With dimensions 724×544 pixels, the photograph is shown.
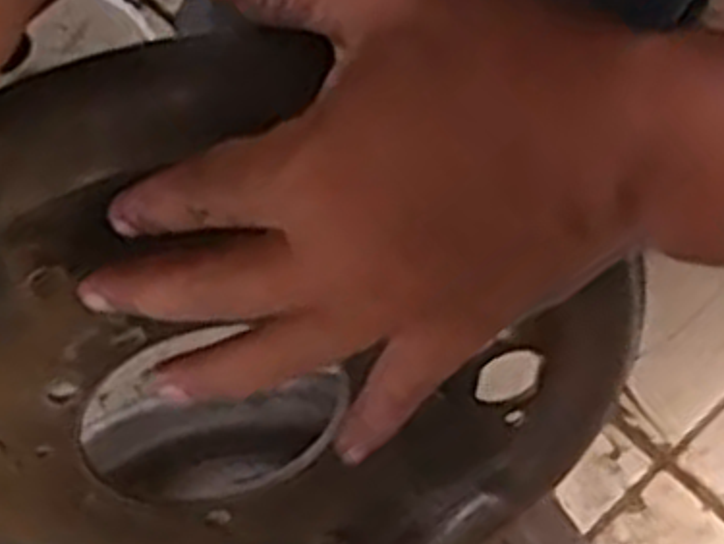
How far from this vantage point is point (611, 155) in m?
0.30

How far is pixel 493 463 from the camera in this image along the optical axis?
0.53 metres

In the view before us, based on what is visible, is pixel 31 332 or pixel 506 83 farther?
pixel 31 332

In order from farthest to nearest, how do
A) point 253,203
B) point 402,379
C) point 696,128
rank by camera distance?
point 402,379 > point 253,203 > point 696,128

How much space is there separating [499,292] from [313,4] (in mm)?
87

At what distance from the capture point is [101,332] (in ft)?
1.36

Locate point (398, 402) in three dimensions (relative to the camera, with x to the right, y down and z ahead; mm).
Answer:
(10, 37, 377)

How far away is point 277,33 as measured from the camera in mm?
348

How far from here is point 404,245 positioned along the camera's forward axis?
0.32m

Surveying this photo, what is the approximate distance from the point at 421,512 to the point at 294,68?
24.7 centimetres

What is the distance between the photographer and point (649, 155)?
0.982 feet

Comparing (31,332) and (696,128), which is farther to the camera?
(31,332)

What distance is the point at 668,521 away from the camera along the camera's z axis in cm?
61.5

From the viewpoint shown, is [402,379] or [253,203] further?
[402,379]

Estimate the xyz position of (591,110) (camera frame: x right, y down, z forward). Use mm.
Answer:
(50, -35, 298)

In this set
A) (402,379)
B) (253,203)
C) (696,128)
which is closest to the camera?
(696,128)

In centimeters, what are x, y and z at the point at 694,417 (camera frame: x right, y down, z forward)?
(15.7, 6.9, 63.6)

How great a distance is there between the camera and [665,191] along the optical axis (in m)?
0.30

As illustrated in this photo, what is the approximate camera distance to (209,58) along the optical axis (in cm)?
34.8

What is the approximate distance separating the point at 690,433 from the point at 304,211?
14.24 inches

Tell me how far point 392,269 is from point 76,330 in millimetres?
128

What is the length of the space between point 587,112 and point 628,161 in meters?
0.01

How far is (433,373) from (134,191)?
9.5 centimetres
